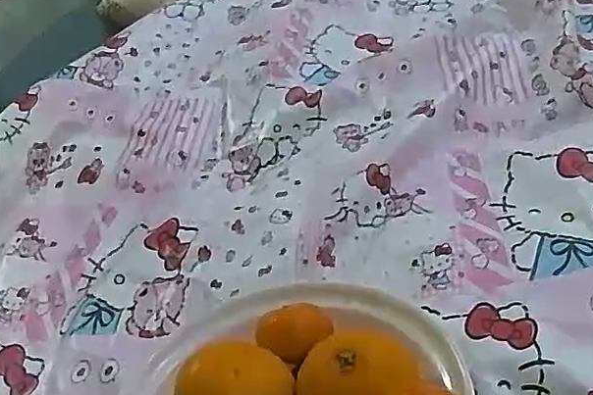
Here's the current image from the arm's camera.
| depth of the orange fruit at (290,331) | 0.334 metres. |
